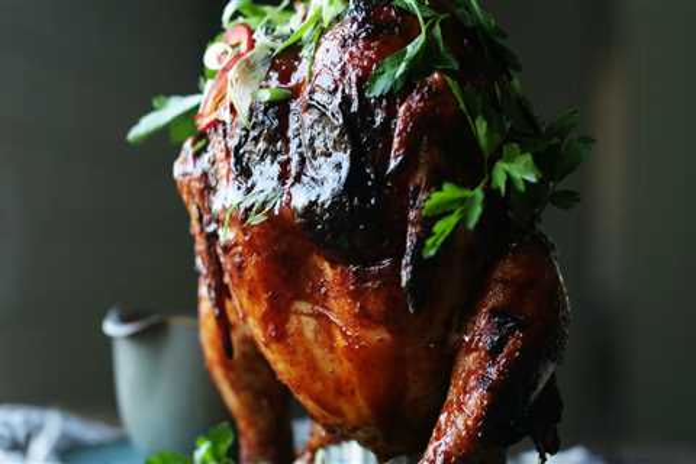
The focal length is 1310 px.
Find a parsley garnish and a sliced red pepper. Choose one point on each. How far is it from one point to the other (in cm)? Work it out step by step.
Parsley garnish: at (167, 118), depth ≈ 59.4 cm
Sliced red pepper: at (222, 77), depth ≈ 56.1 cm
Gap in the image plane ≈ 3.2 cm
Depth gap = 59.4 − 56.1 = 3.3 cm
Total distance = √(gap in the image plane² + depth gap²) = √(3.2² + 3.3²) = 4.6 cm
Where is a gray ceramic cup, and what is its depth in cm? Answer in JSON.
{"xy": [161, 380], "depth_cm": 74.6}
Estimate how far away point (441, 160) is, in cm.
49.4
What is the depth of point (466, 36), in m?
0.52
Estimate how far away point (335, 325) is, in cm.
52.3
